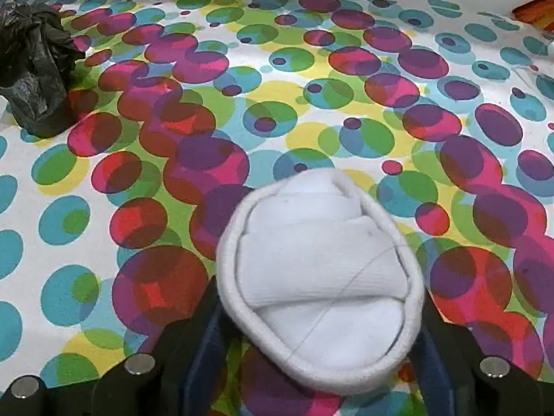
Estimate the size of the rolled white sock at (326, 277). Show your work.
Actual span ~ 4.5 cm
Opposite edges: (259, 350), (387, 213)
Span in the image = sqrt((387 - 259)**2 + (350 - 213)**2) = 187 px
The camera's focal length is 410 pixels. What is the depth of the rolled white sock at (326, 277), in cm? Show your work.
Depth = focal length * actual span / span in the image = 410 * 4.5 / 187 = 9.9 cm
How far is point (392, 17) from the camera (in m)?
0.253
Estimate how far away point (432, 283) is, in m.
0.134
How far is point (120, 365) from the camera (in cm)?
7.3
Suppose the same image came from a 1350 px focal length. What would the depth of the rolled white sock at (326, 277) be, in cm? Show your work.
Depth = focal length * actual span / span in the image = 1350 * 4.5 / 187 = 32.5 cm
